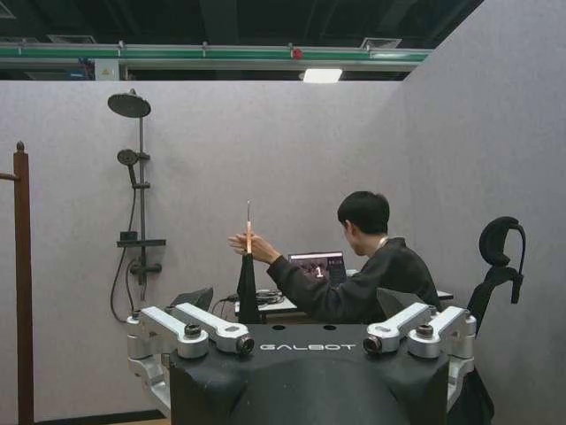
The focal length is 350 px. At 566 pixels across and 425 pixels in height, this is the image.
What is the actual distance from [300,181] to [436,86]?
1027mm

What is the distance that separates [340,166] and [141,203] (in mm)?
1358

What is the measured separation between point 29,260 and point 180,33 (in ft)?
14.029

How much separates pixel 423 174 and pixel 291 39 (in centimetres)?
363.2

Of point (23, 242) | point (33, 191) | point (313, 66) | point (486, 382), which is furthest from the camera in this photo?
point (313, 66)

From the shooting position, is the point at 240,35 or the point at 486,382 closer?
the point at 486,382

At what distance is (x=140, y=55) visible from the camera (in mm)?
4001

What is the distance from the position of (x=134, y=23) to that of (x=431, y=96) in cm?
407.3

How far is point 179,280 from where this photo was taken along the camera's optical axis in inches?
89.01

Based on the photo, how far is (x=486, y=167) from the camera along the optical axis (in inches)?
67.16

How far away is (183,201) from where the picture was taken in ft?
7.545

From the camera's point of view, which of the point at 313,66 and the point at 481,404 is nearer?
the point at 481,404

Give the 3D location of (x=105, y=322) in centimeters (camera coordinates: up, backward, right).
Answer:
(-68.9, -219.0, -110.1)

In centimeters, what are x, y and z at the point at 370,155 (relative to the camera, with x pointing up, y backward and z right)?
(41.9, -245.9, 64.8)

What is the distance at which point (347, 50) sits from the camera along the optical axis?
431.0 centimetres

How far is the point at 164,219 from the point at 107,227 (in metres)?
0.367

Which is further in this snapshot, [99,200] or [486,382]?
[99,200]

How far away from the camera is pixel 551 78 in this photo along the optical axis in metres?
1.345

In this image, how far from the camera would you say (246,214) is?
7.640 ft

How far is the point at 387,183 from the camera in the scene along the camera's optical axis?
245.8 centimetres

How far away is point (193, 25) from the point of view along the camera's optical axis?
461.1 cm

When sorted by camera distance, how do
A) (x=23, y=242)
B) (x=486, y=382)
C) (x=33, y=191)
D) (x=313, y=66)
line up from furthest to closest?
(x=313, y=66), (x=33, y=191), (x=486, y=382), (x=23, y=242)

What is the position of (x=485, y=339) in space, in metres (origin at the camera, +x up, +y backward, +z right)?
(-0.640, -1.756, 1.059)
